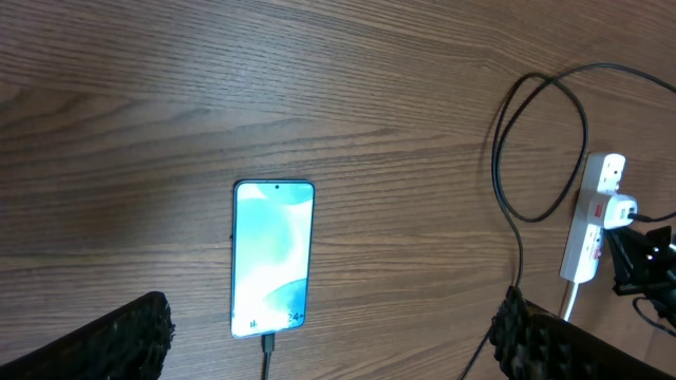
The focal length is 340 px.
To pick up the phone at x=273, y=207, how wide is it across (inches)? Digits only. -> 2.9
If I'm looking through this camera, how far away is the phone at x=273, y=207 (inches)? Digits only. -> 12.6
